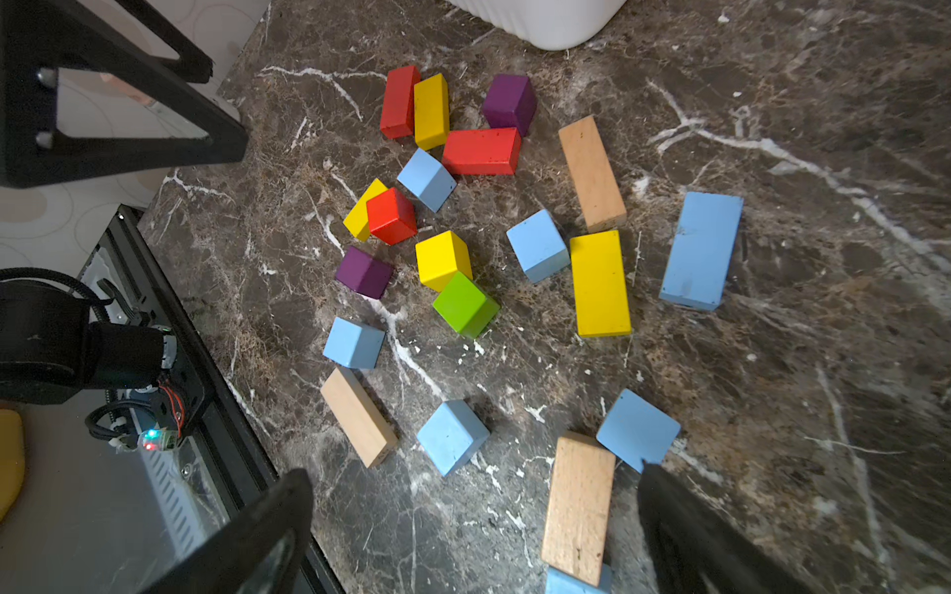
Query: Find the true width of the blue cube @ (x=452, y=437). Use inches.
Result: 1.5
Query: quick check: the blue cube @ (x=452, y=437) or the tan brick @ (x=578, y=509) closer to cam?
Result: tan brick
